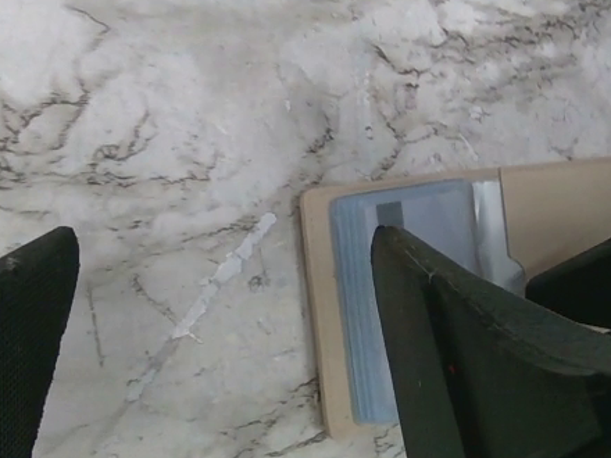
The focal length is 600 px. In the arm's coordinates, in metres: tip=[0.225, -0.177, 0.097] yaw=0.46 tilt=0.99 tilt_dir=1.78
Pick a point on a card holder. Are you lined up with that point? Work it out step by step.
Card holder: at (563, 206)
Where the gripper would land if it went straight down: (151, 227)
Offset right in the picture ≈ 0.190 m
Offset up in the picture ≈ 0.006 m
Picture right, in the arm's axes = (cos(yaw), sin(yaw)) = (cos(0.46), sin(0.46)) = (0.896, 0.444)
Picture up, in the arm's axes = (-sin(yaw), cos(yaw)) = (-0.444, 0.896)
Move = offset right × picture right + offset up × picture up = 0.190 × (0.896, 0.444) + 0.006 × (-0.444, 0.896) = (0.168, 0.090) m
Target = tip + move = (0.225, -0.177) + (0.168, 0.090) = (0.393, -0.087) m
Length of the move = √(0.168² + 0.090²) = 0.191 m
Lined up (within 0.02 m)? 0.191 ≥ 0.02, so no
